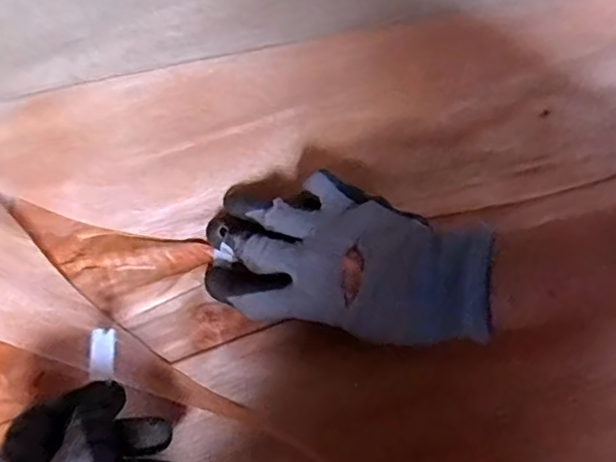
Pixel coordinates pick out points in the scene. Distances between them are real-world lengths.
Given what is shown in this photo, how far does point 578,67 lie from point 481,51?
7.4cm

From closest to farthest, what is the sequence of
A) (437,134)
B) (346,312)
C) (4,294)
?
(346,312) → (4,294) → (437,134)

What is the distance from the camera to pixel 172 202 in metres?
0.419

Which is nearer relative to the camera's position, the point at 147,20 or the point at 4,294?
the point at 4,294

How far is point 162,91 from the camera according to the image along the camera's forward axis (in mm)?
449

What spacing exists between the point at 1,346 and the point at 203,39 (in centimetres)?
26.8

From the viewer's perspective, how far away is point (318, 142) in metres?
0.432

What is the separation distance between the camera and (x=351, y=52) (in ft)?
1.506

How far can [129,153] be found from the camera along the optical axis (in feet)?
1.415

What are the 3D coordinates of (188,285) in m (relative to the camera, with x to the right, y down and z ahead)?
(-0.082, 0.037, 0.403)

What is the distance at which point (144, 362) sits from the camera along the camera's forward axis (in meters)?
0.384

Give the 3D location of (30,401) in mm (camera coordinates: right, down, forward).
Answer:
(-178, 109, 375)

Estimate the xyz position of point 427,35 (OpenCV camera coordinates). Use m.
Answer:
(0.093, -0.153, 0.460)

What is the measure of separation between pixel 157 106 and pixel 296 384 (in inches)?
9.08

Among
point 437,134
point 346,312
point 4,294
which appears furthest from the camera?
point 437,134

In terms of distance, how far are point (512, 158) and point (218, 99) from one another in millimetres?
221

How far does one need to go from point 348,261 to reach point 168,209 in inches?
5.79

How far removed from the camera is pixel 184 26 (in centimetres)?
46.7

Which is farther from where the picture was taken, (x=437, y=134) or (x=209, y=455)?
(x=437, y=134)

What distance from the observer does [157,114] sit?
0.441 metres

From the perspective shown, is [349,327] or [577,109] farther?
[577,109]

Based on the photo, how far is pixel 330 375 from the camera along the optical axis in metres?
0.382

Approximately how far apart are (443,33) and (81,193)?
0.300 meters
